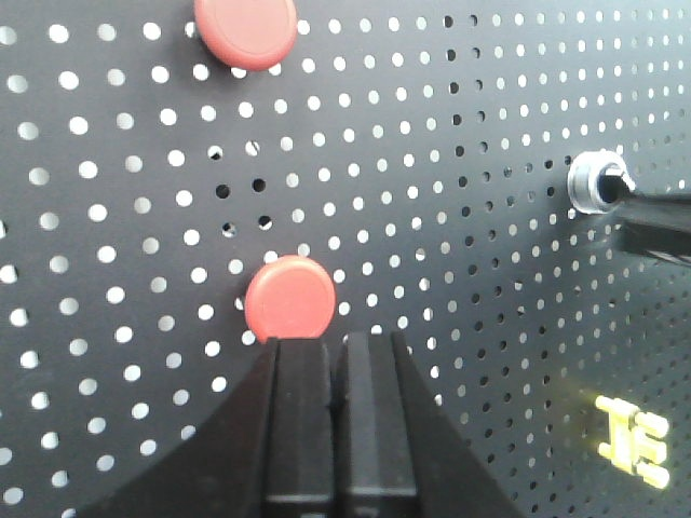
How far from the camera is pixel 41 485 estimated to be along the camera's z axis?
199mm

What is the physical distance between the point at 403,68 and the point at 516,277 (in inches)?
5.41

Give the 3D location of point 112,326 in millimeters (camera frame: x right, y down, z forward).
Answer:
(-86, 35, 206)

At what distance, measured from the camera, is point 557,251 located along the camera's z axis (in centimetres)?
32.2

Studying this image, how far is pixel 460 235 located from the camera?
11.22 inches

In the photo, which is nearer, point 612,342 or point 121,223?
point 121,223

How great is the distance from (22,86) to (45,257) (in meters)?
0.06

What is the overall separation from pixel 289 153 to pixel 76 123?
0.276 feet

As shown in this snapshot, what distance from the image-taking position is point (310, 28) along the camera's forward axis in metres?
0.23

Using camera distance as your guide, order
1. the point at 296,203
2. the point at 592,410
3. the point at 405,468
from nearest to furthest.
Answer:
the point at 405,468 → the point at 296,203 → the point at 592,410

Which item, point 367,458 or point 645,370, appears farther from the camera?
point 645,370

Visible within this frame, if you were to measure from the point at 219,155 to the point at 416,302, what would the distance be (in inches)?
4.93

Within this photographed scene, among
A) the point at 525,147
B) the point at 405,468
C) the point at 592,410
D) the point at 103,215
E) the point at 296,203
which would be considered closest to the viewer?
the point at 405,468

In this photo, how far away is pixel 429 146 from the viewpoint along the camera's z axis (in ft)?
0.88

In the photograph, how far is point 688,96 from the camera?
1.214 feet

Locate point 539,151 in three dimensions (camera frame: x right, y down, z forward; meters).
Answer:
(0.118, -0.049, 0.307)

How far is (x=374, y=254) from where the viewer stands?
259mm

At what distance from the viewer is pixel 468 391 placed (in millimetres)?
297

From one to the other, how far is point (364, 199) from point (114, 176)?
0.11m

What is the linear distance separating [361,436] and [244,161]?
0.16 metres

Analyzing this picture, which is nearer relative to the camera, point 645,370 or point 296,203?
point 296,203

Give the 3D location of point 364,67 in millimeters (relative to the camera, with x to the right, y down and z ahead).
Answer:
(14, -78, 246)

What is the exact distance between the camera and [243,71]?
220 mm
